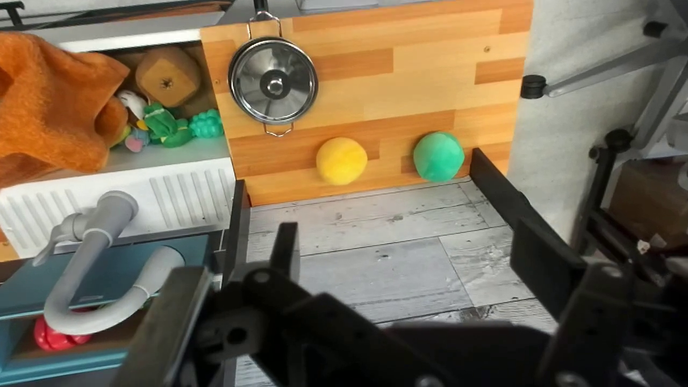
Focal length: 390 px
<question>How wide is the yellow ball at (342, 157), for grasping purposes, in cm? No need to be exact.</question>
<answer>It's about 7 centimeters across.</answer>
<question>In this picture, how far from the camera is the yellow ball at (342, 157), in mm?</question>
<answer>The camera is 513 millimeters from the yellow ball at (342, 157).</answer>
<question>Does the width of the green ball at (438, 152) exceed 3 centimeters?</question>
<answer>Yes.</answer>
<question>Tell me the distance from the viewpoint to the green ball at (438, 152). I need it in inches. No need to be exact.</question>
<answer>20 inches or so.</answer>
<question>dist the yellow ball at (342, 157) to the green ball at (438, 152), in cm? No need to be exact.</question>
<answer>Estimated: 12 centimeters.</answer>
